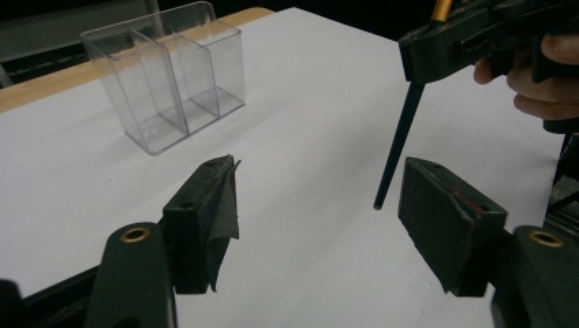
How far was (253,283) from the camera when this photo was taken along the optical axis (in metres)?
0.207

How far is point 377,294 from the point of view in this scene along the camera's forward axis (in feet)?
0.673

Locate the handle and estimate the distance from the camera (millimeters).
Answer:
(399, 144), 167 millimeters

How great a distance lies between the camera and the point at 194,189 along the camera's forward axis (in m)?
0.077

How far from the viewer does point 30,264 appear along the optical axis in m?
0.209

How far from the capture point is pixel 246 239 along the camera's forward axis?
0.231 meters

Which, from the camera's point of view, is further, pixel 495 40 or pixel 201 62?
pixel 201 62

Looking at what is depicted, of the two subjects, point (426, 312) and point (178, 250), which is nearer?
point (178, 250)

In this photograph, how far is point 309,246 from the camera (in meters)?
0.229

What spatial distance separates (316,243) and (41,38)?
165.6cm

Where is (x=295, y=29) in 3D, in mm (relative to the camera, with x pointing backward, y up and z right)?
(-526, 240, 10)

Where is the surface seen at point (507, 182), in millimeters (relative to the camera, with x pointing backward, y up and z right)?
(-286, -18, 212)

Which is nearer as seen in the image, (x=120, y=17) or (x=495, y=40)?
(x=495, y=40)

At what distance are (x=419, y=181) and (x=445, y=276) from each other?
27 mm

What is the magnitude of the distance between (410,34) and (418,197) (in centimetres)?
10.7

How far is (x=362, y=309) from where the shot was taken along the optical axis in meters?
0.198

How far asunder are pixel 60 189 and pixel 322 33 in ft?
1.461

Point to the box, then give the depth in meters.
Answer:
(171,75), 0.258 meters

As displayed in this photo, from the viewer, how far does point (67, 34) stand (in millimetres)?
1354
